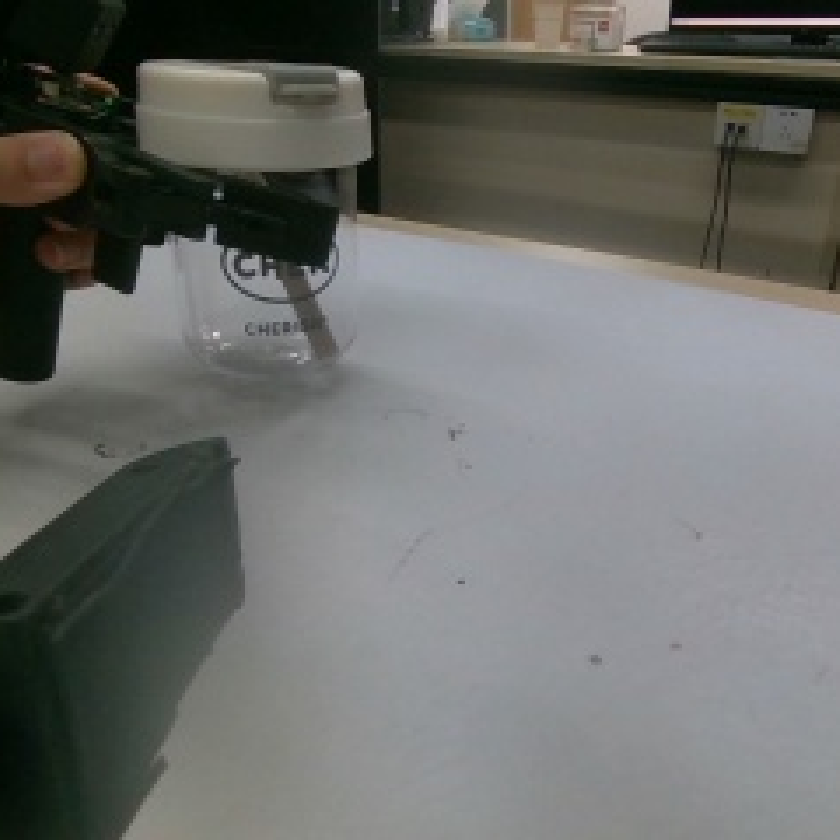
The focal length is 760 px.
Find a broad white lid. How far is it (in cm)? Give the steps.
Pixel: (232, 113)
Endpoints: (136, 113), (367, 120)
Size in the image = √((367 - 136)² + (120 - 113)²) = 231 px
Physical size ≈ 7.9 cm
Depth = focal length · physical size / size in the image = 760 · 7.9 / 231 = 26.0 cm
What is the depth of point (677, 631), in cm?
20.4
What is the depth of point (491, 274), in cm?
47.0
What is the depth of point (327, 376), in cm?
34.3
